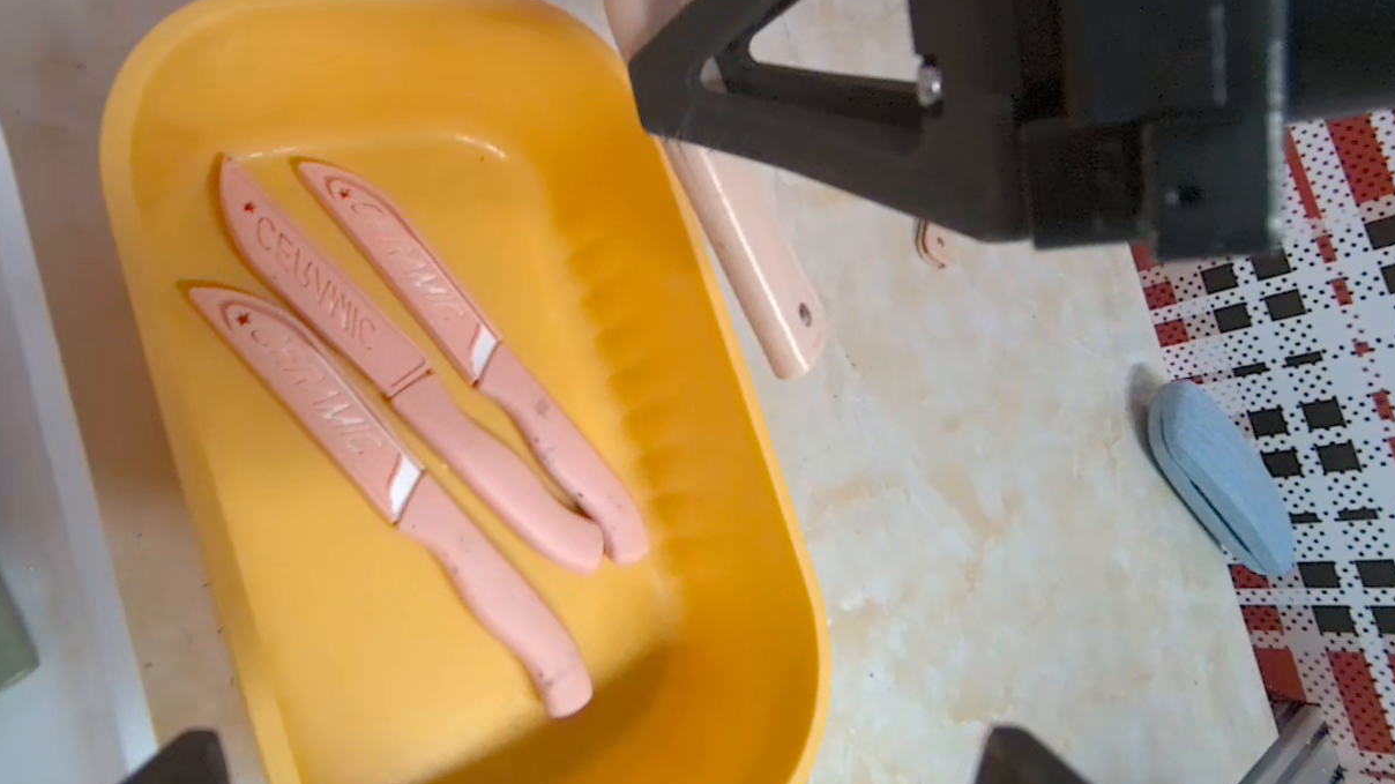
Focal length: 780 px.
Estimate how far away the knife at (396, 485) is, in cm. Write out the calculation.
Actual span: about 16.9 cm
Edge pixels: (226, 289), (586, 703)
Span in pixels = sqrt((586 - 226)^2 + (703 - 289)^2) = 549 px
Distance = focal length * actual span / span in pixels = 780 * 16.9 / 549 = 24.0 cm
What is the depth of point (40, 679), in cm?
19.0
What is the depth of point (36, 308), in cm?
15.6
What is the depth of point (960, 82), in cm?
11.6
